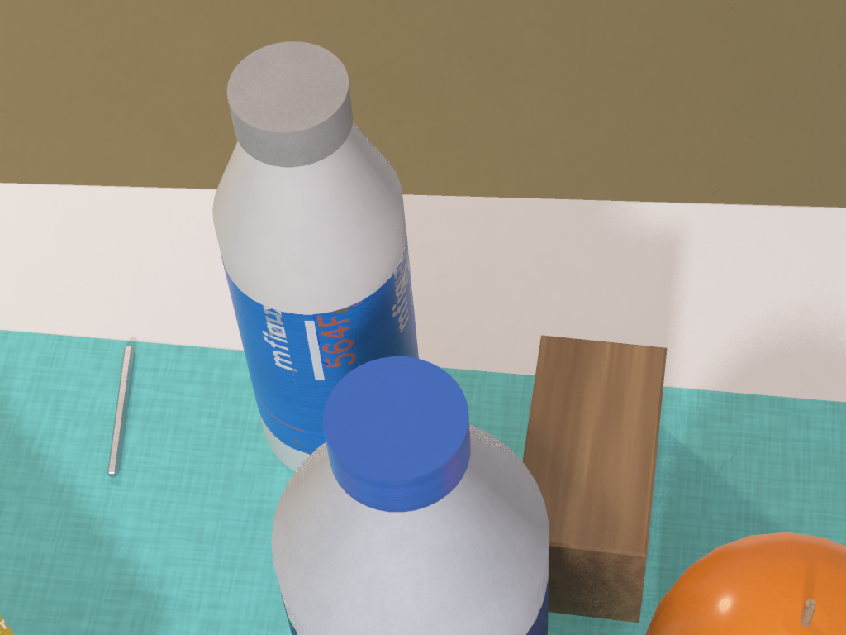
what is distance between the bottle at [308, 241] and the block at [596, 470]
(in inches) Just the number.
4.2

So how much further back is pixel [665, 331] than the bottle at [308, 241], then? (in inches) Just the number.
4.7

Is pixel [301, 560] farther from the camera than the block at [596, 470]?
no

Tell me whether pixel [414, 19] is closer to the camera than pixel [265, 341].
no

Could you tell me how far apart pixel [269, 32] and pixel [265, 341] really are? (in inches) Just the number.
46.8

